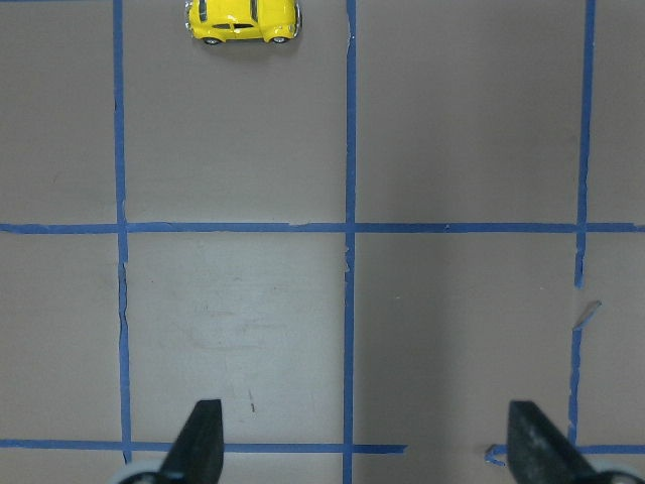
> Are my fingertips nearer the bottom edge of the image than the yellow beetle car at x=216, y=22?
Yes
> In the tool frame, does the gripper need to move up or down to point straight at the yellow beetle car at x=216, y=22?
Up
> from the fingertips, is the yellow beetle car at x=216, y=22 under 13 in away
No
